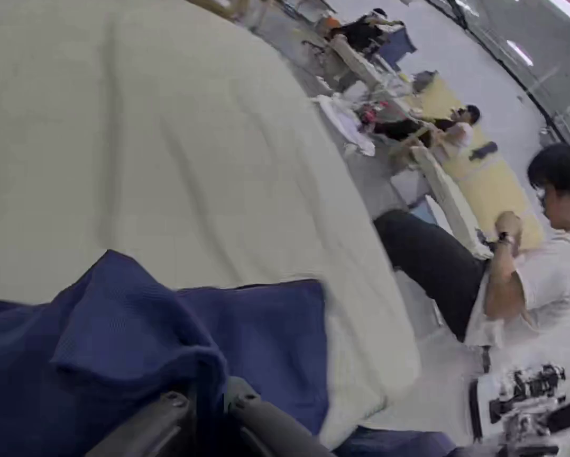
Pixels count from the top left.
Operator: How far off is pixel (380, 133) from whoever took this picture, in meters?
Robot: about 3.643 meters
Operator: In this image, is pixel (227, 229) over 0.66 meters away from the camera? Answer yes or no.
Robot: no
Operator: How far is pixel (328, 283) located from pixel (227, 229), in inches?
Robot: about 7.3 inches
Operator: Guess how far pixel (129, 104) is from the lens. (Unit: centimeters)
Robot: about 34.5 centimeters
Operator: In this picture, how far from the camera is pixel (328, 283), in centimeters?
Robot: about 45.2 centimeters
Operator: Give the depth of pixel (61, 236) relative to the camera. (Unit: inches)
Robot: about 8.2 inches
